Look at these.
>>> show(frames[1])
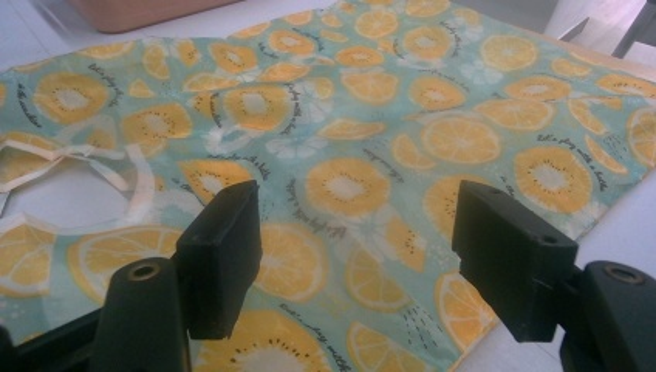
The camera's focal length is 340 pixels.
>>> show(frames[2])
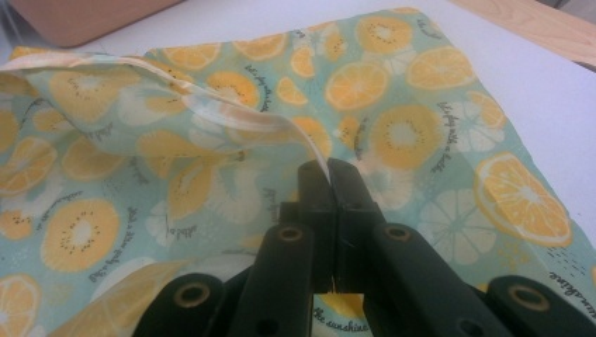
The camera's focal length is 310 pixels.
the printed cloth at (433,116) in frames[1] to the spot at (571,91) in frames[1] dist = 13 cm
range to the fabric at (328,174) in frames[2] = 10 cm
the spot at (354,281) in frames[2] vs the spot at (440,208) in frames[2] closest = The spot at (354,281) in frames[2]
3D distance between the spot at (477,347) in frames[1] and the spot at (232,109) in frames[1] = 22 cm
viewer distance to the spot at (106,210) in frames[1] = 20 cm
